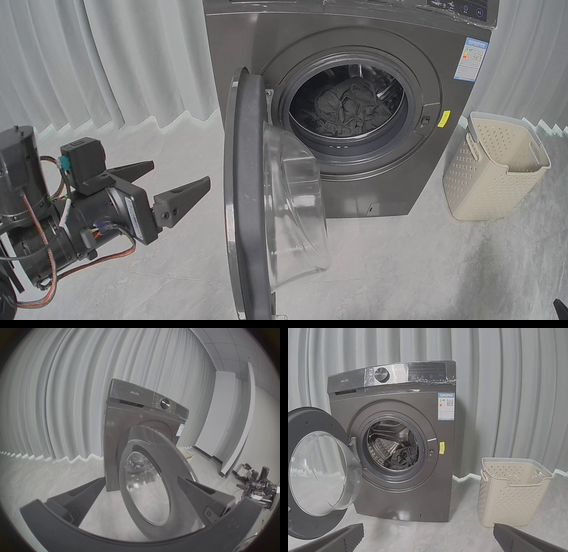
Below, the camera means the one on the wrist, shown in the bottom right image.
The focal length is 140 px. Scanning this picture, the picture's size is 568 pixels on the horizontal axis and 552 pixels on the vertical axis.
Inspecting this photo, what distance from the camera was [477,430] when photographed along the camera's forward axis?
116.2 centimetres

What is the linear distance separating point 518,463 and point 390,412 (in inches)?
32.13

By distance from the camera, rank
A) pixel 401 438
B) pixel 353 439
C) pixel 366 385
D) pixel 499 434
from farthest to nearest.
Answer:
pixel 499 434, pixel 401 438, pixel 353 439, pixel 366 385

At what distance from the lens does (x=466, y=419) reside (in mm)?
1105

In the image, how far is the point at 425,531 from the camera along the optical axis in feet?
2.25

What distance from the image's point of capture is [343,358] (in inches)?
38.24

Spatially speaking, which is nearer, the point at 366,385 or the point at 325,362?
the point at 366,385

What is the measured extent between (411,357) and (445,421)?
27.87 inches

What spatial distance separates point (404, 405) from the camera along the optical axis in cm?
57.8

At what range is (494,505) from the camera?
2.087 feet

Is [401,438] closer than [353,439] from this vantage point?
No

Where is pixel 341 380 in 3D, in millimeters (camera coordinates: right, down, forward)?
(-392, -278, 555)

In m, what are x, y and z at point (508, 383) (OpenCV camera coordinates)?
(0.647, -0.471, 1.013)

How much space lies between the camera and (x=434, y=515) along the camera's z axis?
71.7 cm

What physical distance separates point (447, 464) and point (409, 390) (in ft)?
1.17

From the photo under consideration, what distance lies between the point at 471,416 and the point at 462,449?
0.933 feet

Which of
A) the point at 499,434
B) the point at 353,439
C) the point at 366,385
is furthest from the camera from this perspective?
the point at 499,434

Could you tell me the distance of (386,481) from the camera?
0.69 m

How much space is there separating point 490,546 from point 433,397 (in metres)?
0.78

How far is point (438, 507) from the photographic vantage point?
69.9 cm

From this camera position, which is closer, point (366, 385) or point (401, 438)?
point (366, 385)

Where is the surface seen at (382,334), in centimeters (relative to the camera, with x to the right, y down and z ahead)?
(-35.2, -83.7, 93.5)

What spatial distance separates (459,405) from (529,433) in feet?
2.26
